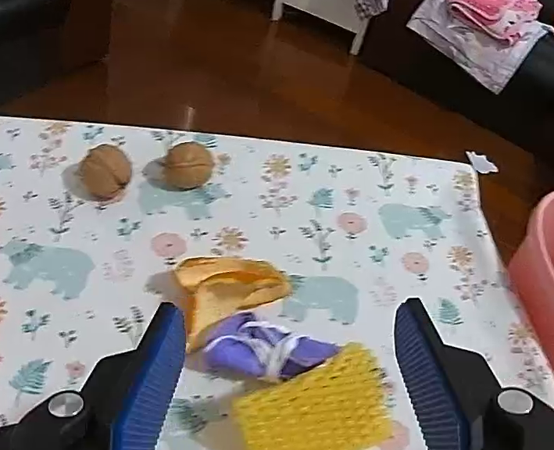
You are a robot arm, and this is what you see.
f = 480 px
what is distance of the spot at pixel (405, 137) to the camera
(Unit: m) 1.403 m
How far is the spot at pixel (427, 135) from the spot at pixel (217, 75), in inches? 26.7 in
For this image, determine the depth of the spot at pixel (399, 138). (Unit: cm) 139.0 cm
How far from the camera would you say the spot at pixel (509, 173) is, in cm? 138.2 cm
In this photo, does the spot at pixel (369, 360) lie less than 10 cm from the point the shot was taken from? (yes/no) no
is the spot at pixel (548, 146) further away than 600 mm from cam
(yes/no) yes
